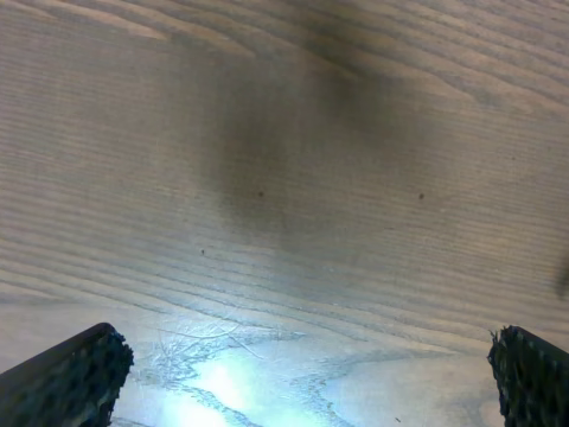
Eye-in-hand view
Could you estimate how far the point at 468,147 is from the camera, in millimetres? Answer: Depth: 269 millimetres.
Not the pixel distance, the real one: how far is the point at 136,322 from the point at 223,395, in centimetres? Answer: Roughly 7.4 centimetres in a straight line.
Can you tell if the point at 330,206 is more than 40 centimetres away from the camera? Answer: No
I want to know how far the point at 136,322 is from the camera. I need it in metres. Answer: It's 0.256 metres away.
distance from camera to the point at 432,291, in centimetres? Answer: About 26.2 centimetres from the camera.
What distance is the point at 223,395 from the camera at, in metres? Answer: That's 0.255 metres.
